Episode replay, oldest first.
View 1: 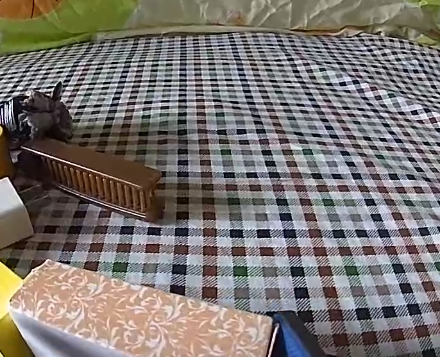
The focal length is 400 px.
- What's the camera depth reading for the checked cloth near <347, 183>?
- roughly 9.1 inches
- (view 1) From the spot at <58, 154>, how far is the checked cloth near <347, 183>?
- roughly 6.6 inches
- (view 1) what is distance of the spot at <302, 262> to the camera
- roughly 7.1 inches
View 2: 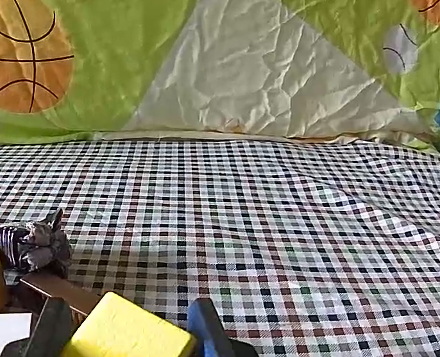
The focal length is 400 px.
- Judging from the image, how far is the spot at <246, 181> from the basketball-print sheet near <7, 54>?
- roughly 11.3 inches
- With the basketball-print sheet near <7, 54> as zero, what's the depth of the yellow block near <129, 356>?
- roughly -10.9 inches
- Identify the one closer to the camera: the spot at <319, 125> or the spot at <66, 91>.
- the spot at <66, 91>
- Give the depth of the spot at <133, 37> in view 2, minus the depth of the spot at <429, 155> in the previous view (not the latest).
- 5.2 inches
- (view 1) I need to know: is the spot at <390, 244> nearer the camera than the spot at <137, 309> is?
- nope
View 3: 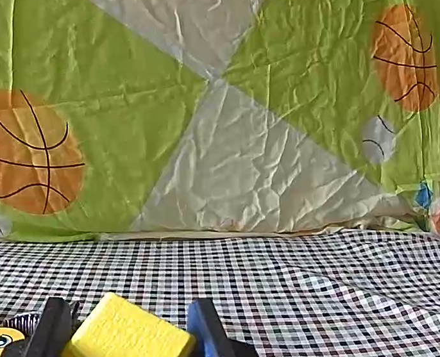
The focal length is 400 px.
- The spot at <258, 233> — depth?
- roughly 20.8 inches
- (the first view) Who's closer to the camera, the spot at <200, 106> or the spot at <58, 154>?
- the spot at <58, 154>
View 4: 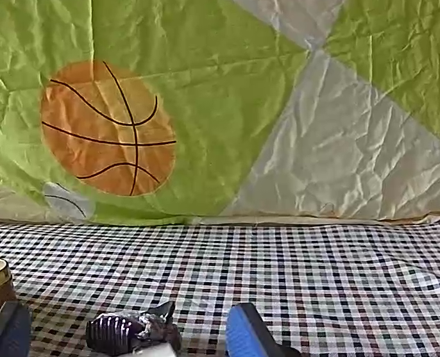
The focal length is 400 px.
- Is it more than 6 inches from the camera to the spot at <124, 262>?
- yep
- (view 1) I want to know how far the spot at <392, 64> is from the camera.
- roughly 15.7 inches
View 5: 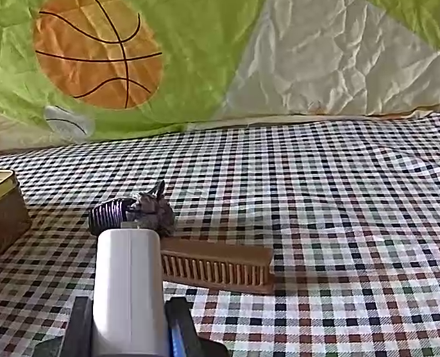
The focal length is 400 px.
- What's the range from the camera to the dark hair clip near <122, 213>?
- roughly 9.9 inches
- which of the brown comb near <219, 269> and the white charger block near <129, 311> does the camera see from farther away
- the brown comb
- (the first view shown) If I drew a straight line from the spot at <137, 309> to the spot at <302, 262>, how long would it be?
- roughly 3.8 inches
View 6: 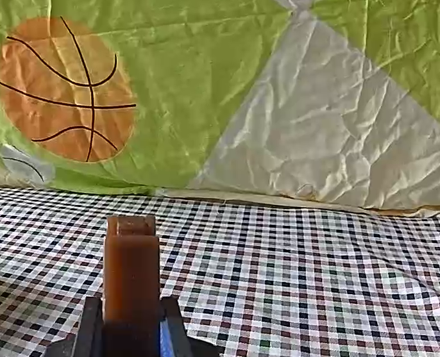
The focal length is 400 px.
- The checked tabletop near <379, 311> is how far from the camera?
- roughly 10.7 inches
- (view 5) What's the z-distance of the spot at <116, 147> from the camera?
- roughly 19.4 inches
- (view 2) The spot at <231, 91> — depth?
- roughly 17.6 inches
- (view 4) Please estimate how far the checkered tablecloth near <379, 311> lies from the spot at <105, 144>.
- roughly 12.9 inches
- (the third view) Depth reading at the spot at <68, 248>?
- roughly 18.6 inches
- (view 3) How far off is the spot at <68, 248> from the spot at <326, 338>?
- roughly 13.1 inches
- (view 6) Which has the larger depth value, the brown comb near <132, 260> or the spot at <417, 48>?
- the spot at <417, 48>
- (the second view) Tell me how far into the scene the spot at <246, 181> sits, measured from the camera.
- roughly 15.3 inches
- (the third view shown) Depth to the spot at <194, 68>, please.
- roughly 18.3 inches
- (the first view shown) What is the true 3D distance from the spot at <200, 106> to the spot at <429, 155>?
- roughly 7.1 inches
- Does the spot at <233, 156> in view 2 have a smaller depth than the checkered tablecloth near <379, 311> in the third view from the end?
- nope
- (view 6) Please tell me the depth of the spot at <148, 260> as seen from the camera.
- roughly 4.3 inches
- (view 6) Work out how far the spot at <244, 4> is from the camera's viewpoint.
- roughly 13.9 inches
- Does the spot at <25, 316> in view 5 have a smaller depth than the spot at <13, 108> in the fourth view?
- yep
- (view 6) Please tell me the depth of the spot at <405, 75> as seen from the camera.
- roughly 14.6 inches
